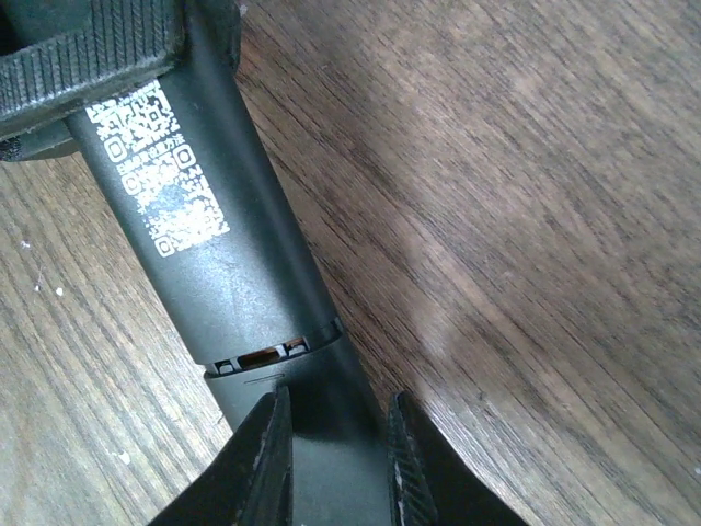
**am I lined up on the white printed code label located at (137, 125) to within 3 centimeters**
nope

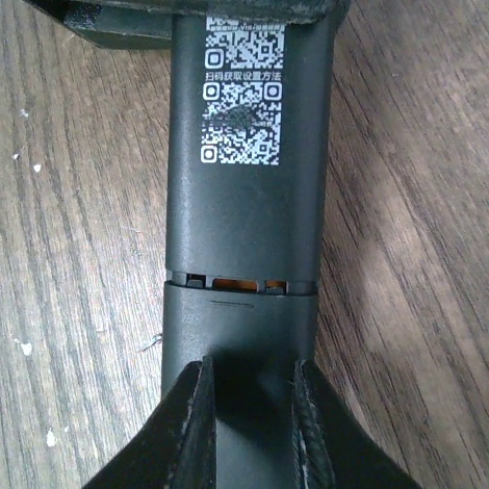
**am I lined up on the QR label to within 3 centimeters**
nope

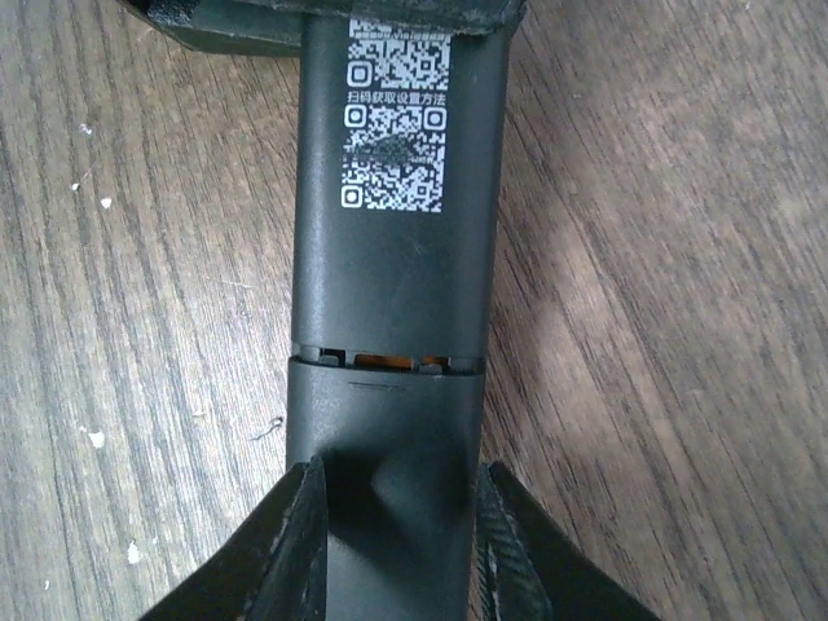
**am I lined up on the QR label to within 3.1 centimeters**
nope

